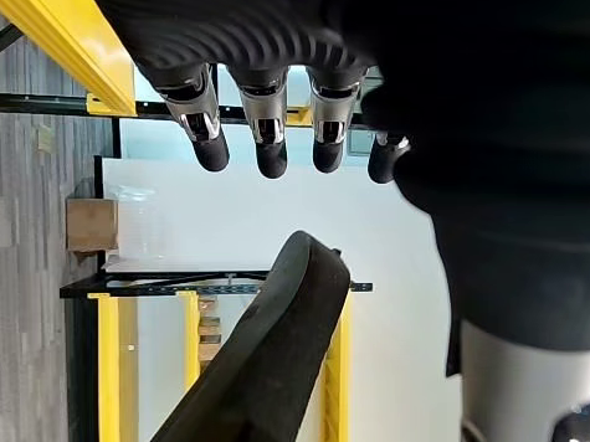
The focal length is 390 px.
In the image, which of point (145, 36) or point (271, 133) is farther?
point (271, 133)

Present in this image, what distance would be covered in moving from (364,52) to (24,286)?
4.228ft

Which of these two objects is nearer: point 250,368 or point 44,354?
point 250,368

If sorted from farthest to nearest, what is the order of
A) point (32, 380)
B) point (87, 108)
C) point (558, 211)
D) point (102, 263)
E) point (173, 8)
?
1. point (102, 263)
2. point (32, 380)
3. point (87, 108)
4. point (173, 8)
5. point (558, 211)

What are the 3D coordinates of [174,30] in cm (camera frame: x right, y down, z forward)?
(-2.3, -3.7, 7.9)

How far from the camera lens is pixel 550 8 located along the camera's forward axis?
0.04 m

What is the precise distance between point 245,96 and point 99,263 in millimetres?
1612

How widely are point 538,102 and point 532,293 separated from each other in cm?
2.6

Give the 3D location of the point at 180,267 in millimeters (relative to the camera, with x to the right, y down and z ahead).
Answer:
(-488, 201, 1640)

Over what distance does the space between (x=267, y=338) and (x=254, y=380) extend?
0.042 feet

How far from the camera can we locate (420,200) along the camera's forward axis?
0.208 ft

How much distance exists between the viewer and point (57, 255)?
126.3cm

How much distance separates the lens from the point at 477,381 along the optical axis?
0.07 metres

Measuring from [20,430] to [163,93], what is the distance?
4.168 feet

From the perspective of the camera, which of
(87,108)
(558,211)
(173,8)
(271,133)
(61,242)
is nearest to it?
(558,211)

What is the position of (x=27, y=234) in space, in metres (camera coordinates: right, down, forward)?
(-0.773, 0.039, 1.118)

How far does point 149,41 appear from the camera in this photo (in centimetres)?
8.5

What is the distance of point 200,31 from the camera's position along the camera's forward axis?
3.09 inches

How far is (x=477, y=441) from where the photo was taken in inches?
2.71

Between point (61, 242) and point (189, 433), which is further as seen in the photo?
point (61, 242)

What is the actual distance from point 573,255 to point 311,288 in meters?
0.07

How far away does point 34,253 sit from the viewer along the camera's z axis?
44.74 inches

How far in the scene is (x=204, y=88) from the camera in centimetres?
13.7
